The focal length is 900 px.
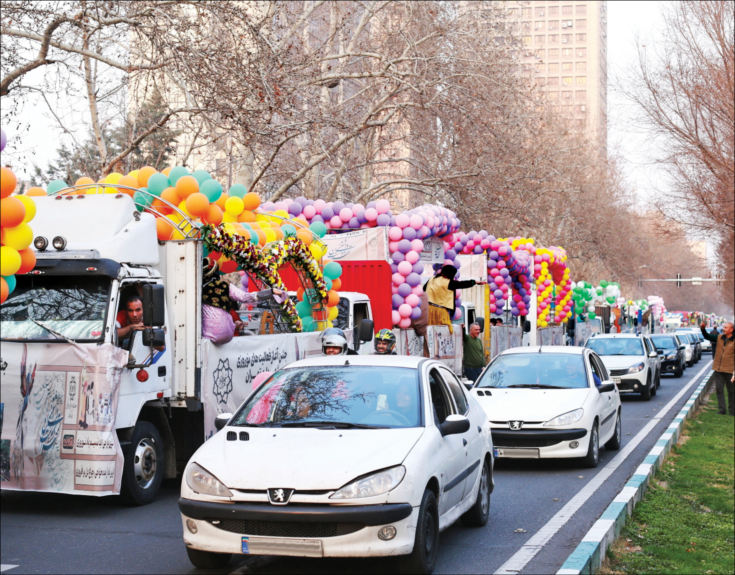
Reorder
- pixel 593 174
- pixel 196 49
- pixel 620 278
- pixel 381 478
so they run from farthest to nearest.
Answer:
1. pixel 620 278
2. pixel 593 174
3. pixel 196 49
4. pixel 381 478

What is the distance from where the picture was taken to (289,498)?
552 centimetres

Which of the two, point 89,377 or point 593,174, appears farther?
point 593,174

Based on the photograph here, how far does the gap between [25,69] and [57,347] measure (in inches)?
282

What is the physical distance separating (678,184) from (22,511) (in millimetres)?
20974

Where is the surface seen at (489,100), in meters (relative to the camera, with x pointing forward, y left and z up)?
(22.58, -3.06, 4.69)

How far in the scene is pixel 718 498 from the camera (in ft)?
31.4

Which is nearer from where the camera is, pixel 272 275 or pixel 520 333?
pixel 272 275

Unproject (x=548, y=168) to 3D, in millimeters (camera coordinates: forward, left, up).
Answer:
(32812, -6587, 4330)

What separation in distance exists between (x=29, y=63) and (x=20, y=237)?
8520 millimetres

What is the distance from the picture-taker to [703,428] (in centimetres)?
1602

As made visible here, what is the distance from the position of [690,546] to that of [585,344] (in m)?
14.6

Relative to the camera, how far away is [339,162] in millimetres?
29719

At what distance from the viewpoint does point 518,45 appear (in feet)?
85.1

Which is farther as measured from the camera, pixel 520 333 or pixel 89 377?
pixel 520 333

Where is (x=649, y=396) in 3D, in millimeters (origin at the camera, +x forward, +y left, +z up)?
(22203, -6945, -2691)

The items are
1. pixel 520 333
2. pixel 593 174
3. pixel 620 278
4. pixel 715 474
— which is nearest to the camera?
pixel 715 474

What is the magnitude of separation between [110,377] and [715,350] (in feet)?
51.9

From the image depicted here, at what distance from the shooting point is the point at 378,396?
672cm

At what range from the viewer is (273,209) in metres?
17.1

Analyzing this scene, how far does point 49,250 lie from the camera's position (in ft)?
27.4

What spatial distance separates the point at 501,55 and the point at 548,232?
78.7 ft

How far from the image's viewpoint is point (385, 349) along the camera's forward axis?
11.1 m
